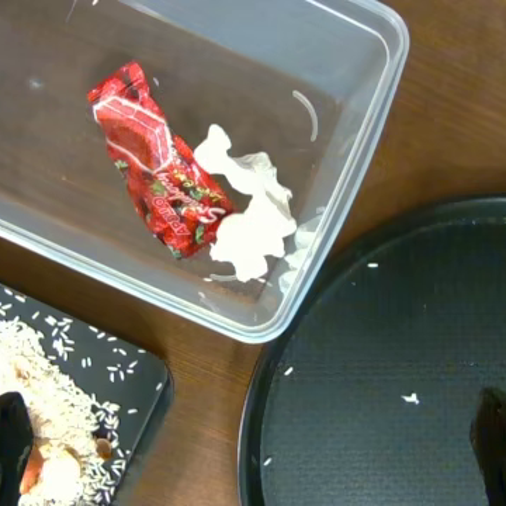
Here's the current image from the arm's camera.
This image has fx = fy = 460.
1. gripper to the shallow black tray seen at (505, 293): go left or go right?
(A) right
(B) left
A
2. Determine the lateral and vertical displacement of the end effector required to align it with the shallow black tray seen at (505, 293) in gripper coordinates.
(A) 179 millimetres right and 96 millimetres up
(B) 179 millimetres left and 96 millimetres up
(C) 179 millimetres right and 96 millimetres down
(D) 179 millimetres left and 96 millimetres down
C
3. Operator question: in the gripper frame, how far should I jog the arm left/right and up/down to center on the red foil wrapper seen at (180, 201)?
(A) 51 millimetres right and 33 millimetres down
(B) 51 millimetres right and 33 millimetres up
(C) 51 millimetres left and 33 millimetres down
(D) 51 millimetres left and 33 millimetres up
C
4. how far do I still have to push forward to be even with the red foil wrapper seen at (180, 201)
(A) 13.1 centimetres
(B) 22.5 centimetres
B
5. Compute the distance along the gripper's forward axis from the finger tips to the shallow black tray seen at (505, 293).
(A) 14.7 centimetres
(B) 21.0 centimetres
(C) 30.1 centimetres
B
